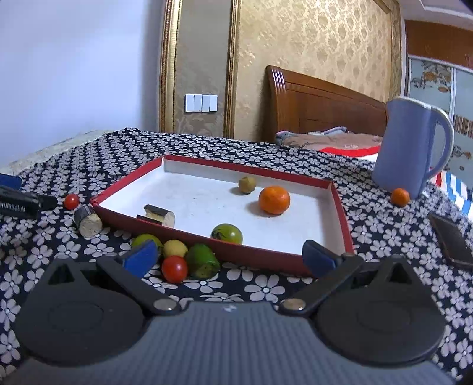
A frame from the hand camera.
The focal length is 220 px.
Question: If the small orange near (275, 199) slides left in the image, does the sideways gap between it and the blue kettle near (403, 162) get smaller?
Answer: no

Question: Which would survive longer if the image were gradually cropped from the right: the blue kettle near (403, 162) or the small orange near (275, 199)?
Answer: the small orange

